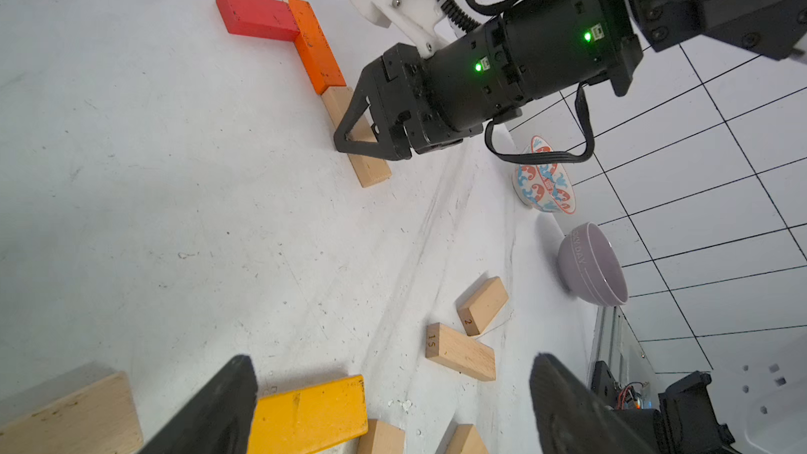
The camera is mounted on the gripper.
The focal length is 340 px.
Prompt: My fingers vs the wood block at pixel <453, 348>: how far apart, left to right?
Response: 0.056 m to the right.

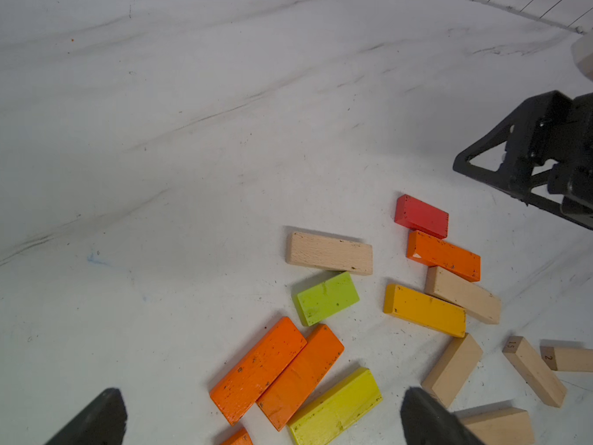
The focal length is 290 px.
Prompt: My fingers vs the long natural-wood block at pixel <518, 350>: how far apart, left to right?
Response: 0.291 m to the right.

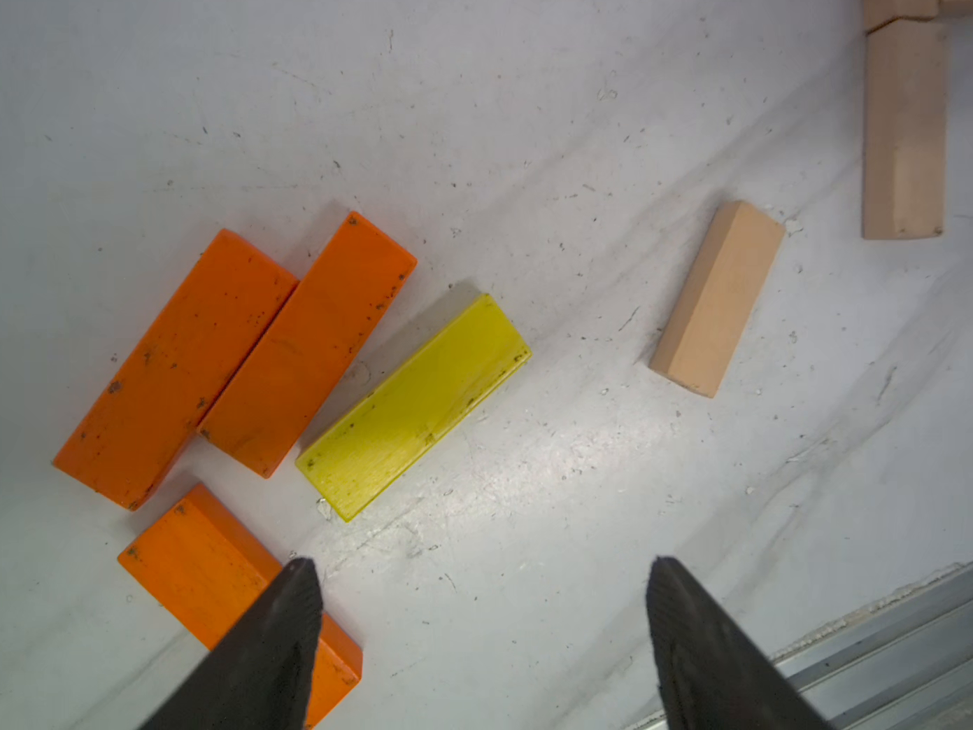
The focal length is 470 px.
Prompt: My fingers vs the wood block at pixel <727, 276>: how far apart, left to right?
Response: 0.104 m to the right.

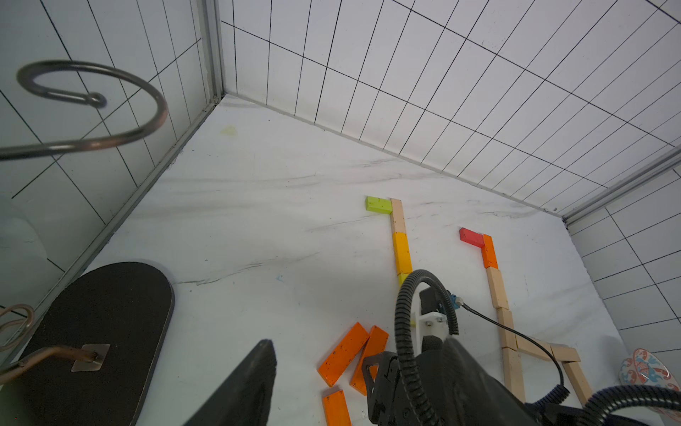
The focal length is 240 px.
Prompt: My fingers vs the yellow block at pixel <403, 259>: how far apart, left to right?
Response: 0.104 m to the right.

